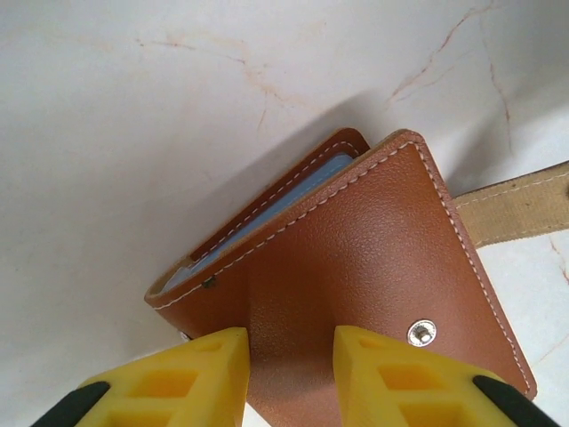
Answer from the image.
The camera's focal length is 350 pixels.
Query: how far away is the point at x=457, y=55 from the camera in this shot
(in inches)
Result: around 4 inches
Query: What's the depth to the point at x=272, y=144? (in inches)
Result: around 4 inches
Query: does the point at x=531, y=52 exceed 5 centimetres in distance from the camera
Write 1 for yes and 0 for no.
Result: 1
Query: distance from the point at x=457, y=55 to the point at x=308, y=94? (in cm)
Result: around 5 centimetres
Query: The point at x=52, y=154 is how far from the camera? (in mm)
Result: around 83 millimetres
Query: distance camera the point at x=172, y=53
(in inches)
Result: around 3 inches
